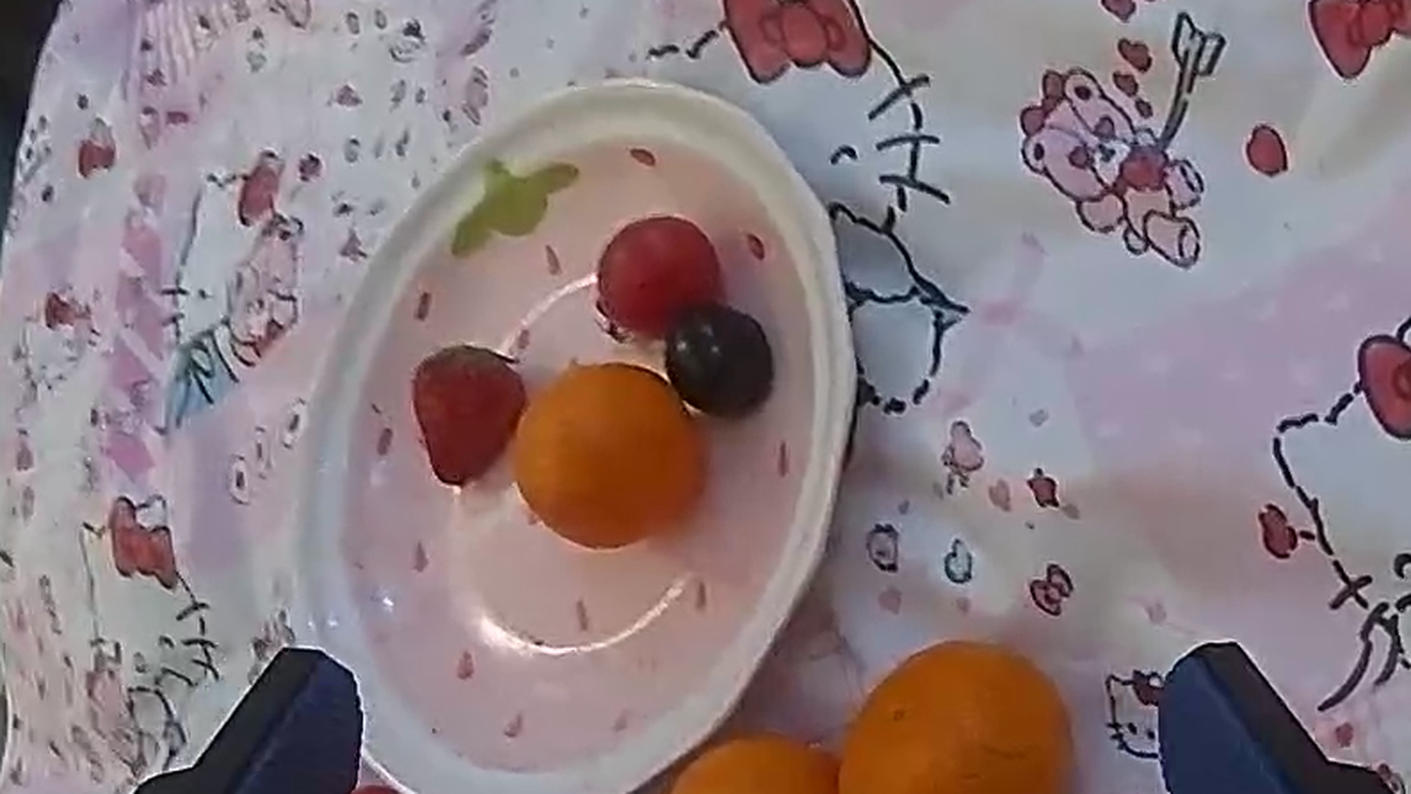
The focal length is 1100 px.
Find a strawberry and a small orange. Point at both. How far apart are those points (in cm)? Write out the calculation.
Strawberry: at (470, 392), depth ≈ 29.8 cm
Small orange: at (609, 449), depth ≈ 24.4 cm
Gap in the image plane ≈ 4.8 cm
Depth gap = 29.8 - 24.4 = 5.4 cm
Straight-line distance = √(gap in the image plane² + depth gap²) = √(4.8² + 5.4²) = 7.2 cm
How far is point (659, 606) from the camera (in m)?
0.26
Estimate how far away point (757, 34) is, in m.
0.28
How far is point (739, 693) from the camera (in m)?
0.21
